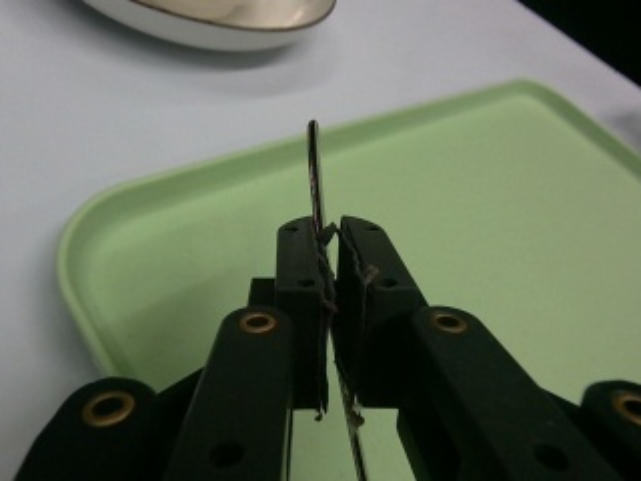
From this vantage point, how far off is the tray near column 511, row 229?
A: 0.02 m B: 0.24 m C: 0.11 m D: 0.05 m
B
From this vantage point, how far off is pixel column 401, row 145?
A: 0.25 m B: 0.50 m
A
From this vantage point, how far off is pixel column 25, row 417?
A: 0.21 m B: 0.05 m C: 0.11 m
C
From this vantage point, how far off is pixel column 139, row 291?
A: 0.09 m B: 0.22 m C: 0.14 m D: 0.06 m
C
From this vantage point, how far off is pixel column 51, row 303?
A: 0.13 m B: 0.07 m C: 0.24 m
A
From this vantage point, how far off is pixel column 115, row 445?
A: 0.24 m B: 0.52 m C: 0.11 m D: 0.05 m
D
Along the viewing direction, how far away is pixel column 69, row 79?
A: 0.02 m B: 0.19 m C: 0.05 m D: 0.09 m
B
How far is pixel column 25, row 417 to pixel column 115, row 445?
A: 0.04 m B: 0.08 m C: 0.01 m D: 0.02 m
B
